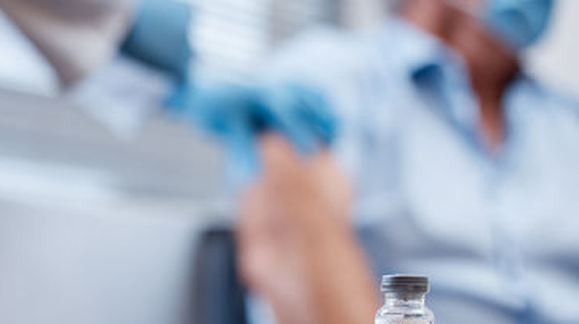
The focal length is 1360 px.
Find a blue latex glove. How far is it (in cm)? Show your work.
Pixel: (257, 117)
Edge pixels: (171, 108), (336, 124)
Span in the image = √((336 - 171)² + (124 - 108)²) = 166 px
Physical span ≈ 13.3 cm
Depth = focal length × physical span / span in the image = 1360 × 13.3 / 166 = 109.0 cm
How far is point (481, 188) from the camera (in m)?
1.180
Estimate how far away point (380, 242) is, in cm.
115.5
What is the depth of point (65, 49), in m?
0.866
